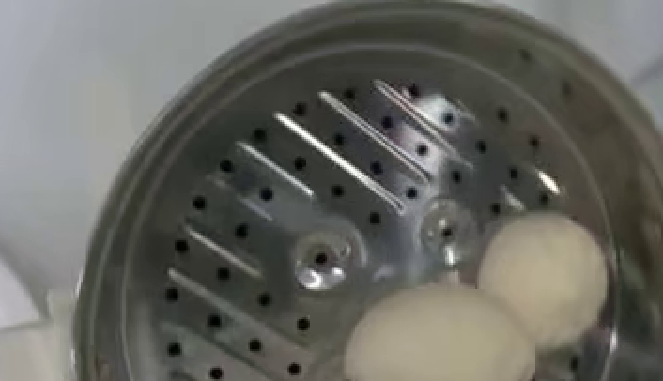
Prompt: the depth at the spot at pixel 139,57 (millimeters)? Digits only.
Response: 465

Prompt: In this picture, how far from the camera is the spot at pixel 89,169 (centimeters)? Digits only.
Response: 45.7

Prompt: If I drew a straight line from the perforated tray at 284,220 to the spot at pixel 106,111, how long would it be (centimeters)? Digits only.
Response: 19.7

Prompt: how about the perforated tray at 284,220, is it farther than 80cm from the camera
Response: No.

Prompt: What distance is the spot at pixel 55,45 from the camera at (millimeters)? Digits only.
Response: 457

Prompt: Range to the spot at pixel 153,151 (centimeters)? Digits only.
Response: 25.9

